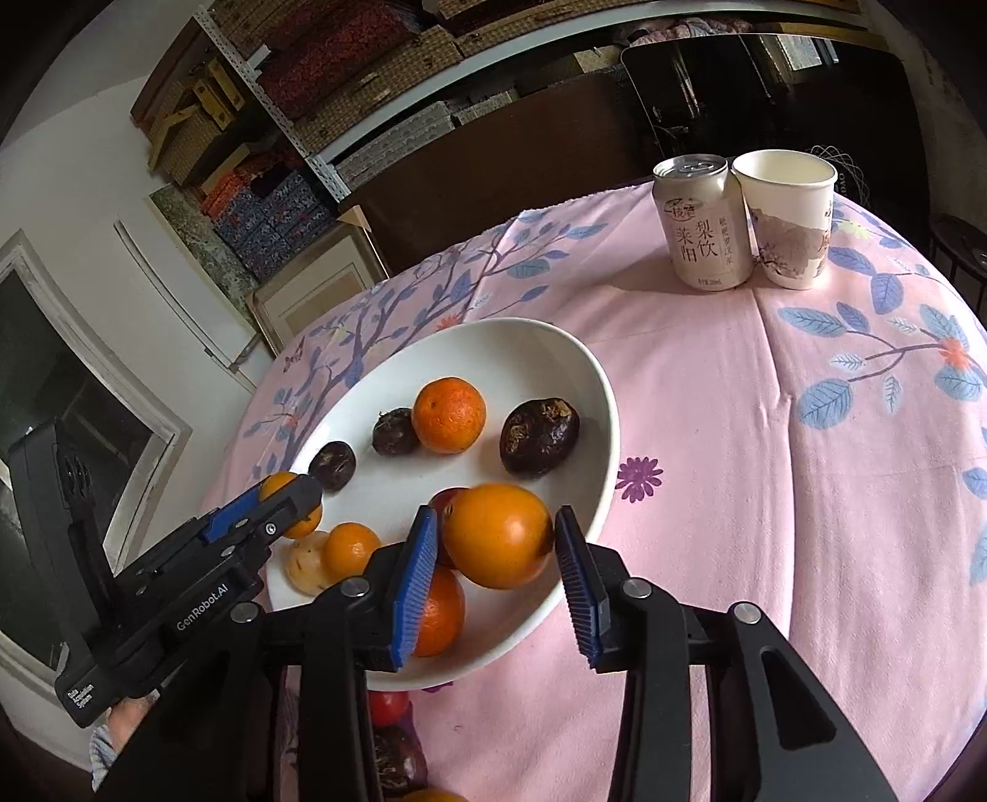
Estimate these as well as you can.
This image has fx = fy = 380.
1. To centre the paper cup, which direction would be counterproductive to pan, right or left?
left
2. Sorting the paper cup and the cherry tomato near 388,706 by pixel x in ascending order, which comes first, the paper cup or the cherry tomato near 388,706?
the cherry tomato
